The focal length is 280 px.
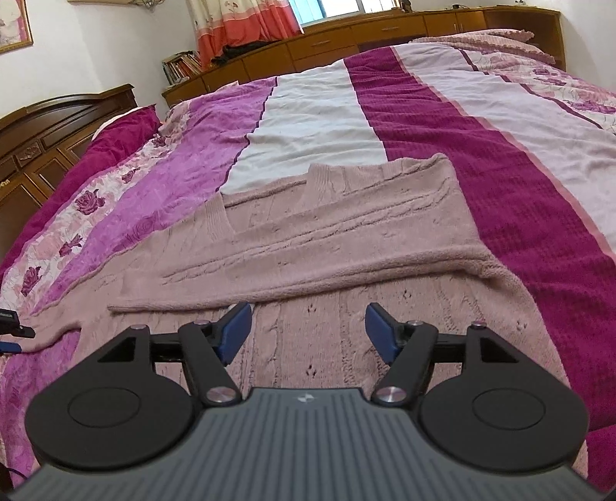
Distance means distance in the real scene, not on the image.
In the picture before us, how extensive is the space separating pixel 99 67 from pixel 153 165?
144.5 centimetres

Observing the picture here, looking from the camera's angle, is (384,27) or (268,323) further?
(384,27)

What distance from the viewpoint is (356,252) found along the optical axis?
0.808ft

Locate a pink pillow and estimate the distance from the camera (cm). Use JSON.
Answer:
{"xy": [481, 39], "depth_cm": 70.2}

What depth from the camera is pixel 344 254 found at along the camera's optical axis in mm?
249

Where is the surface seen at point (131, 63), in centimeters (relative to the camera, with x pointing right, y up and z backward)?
(-149.5, 151.2, -175.3)

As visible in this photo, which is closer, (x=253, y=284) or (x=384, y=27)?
(x=253, y=284)

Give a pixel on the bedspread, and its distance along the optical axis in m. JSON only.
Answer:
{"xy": [481, 174], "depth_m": 0.286}

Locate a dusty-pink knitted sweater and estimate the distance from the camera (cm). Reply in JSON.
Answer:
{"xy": [347, 231], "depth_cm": 27.4}

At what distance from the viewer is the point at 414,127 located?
44.9 centimetres

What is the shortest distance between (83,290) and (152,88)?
2.46 meters

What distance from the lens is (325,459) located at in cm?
3.8

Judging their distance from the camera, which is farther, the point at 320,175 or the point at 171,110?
the point at 171,110

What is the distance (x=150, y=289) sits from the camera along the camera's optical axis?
1.030 feet

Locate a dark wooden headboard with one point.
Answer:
(50, 131)

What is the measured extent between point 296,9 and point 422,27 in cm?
123.9

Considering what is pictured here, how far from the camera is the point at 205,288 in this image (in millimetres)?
278

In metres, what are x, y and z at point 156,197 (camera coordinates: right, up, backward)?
(-0.351, 0.102, -0.598)

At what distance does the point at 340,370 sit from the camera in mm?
171

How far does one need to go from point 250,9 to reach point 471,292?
9.140 feet

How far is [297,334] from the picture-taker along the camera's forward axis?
20.2cm
